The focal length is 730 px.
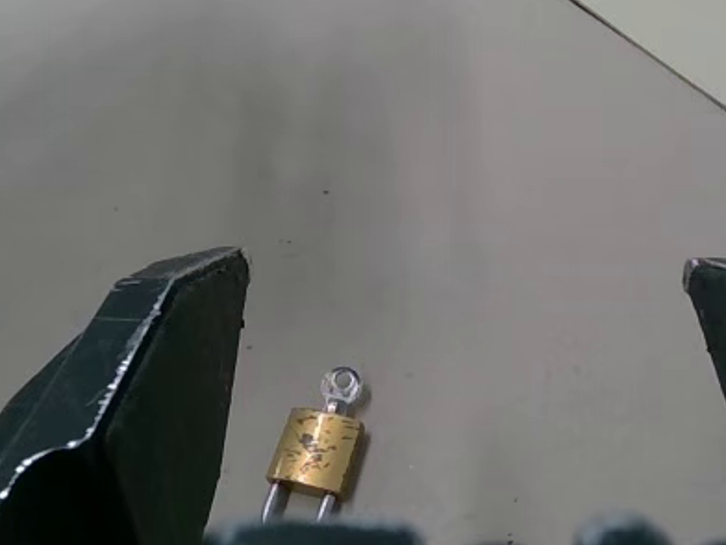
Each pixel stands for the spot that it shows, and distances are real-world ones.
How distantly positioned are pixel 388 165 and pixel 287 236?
1.90 inches

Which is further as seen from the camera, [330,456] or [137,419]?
[330,456]

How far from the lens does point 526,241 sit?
0.831 ft

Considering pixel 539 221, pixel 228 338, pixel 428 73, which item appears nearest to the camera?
pixel 228 338

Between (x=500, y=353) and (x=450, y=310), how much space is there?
2.3cm

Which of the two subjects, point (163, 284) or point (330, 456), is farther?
point (330, 456)

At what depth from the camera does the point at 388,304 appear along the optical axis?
0.248m

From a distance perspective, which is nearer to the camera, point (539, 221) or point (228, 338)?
point (228, 338)

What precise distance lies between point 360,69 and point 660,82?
4.98 inches

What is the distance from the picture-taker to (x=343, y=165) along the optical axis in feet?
0.943

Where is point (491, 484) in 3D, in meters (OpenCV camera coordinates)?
(0.037, 0.060, 0.208)

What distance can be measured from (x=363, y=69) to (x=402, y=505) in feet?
0.620

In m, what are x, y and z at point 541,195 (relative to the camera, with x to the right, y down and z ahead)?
(0.066, -0.028, 0.264)

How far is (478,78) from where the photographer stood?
0.997ft

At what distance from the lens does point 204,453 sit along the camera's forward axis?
0.273 feet

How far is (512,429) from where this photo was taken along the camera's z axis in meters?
0.216

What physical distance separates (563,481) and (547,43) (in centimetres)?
19.1

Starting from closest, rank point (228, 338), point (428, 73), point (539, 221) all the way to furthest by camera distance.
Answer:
1. point (228, 338)
2. point (539, 221)
3. point (428, 73)

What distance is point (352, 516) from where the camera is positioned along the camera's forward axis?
21.0 centimetres

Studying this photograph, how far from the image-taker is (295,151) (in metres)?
0.296

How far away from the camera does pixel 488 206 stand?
0.869ft

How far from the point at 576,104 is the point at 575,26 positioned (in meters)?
0.050

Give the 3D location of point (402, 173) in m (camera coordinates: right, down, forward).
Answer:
(0.016, -0.038, 0.281)
